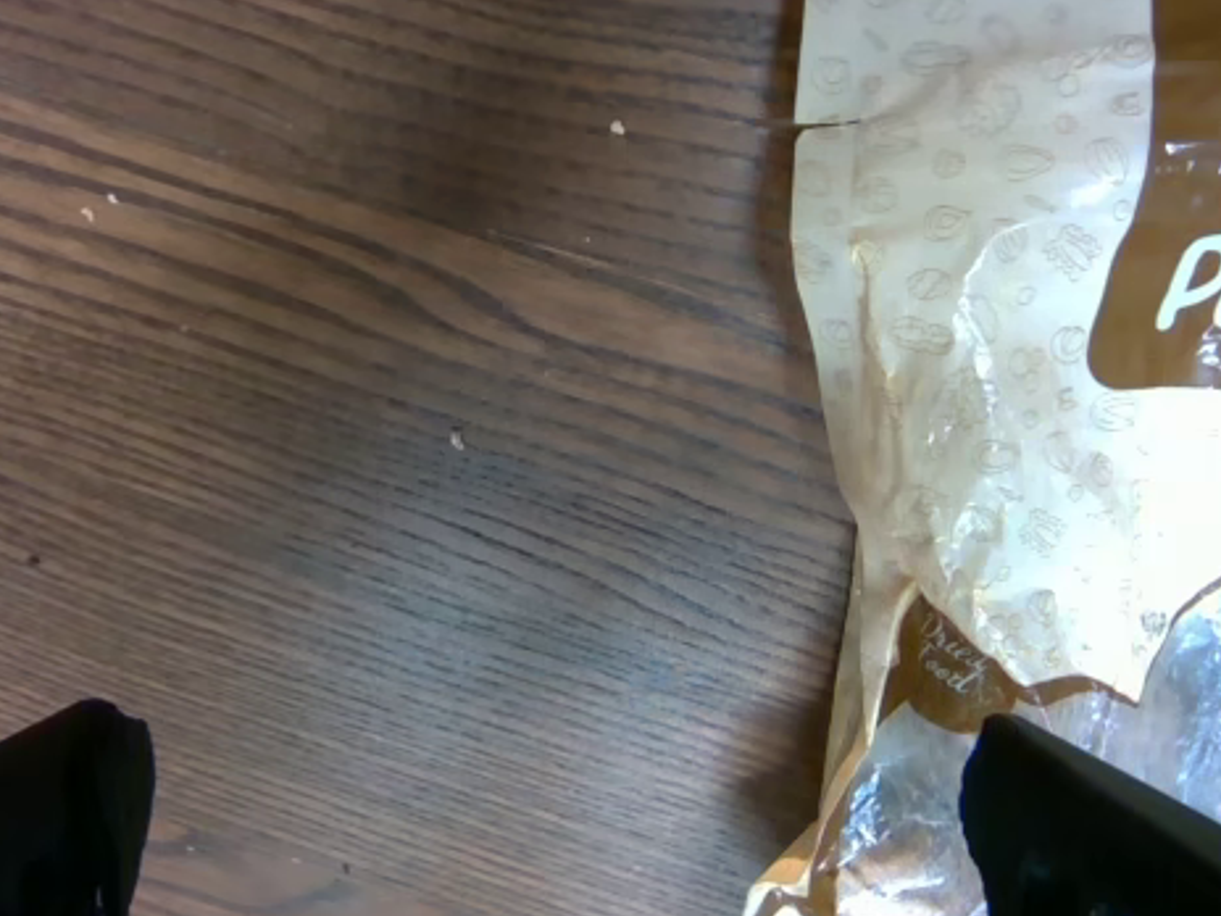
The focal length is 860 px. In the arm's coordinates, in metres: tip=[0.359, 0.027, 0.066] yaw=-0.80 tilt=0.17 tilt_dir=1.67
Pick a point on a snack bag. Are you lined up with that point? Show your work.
Snack bag: at (1090, 148)
Spot straight below the gripper: (595, 499)
Offset right in the image ≈ 0.065 m
Offset up in the image ≈ 0.065 m
Image right, in the arm's axes = (cos(yaw), sin(yaw)) = (cos(-0.80), sin(-0.80)) = (0.697, -0.717)
Image up, in the arm's axes = (-sin(yaw), cos(yaw)) = (0.717, 0.697)
Move = offset right × image right + offset up × image up = 0.065 × (0.697, -0.717) + 0.065 × (0.717, 0.697) = (0.092, -0.001) m
New position = tip + move = (0.359, 0.027) + (0.092, -0.001) = (0.451, 0.026) m
Length of the move = √(0.092² + (-0.001)²) = 0.092 m
Lined up (within 0.02 m)? 0.092 ≥ 0.02, so no
